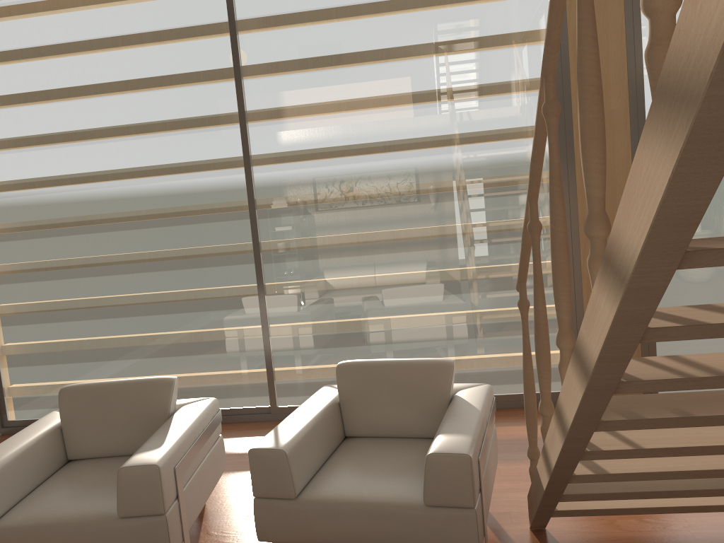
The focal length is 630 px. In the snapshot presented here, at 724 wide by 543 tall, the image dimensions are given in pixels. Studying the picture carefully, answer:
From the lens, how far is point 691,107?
2.42 ft

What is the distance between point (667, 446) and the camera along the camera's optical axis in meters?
1.90

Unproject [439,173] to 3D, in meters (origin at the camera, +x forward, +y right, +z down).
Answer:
(4.26, 0.53, -0.67)

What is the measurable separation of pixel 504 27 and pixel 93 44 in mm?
2863

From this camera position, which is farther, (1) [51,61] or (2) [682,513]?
(1) [51,61]

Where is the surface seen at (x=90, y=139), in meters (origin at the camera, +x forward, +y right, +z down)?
(4.54, -1.97, -0.95)

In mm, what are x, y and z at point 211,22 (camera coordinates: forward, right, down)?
(4348, -1047, -1723)

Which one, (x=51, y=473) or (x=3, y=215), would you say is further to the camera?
(x=3, y=215)

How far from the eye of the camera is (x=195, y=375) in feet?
15.2

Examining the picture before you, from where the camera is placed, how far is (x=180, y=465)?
2.60m

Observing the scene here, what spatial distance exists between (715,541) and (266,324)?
2977 millimetres

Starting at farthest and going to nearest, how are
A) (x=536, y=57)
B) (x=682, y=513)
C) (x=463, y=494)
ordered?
(x=536, y=57) > (x=682, y=513) > (x=463, y=494)

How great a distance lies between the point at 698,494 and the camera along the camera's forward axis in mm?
2310

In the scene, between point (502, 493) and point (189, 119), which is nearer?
point (502, 493)

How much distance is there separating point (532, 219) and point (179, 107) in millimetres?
3117

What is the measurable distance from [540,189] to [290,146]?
173 cm

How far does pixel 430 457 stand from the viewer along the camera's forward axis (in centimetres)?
226

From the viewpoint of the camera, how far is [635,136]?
4.09 m

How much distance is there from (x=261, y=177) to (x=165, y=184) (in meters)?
0.72

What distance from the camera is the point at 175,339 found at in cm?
463

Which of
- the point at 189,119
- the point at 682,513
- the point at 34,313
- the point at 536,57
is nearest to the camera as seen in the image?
the point at 682,513

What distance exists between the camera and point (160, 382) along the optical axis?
3.07 m

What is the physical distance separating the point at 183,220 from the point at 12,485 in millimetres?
2297
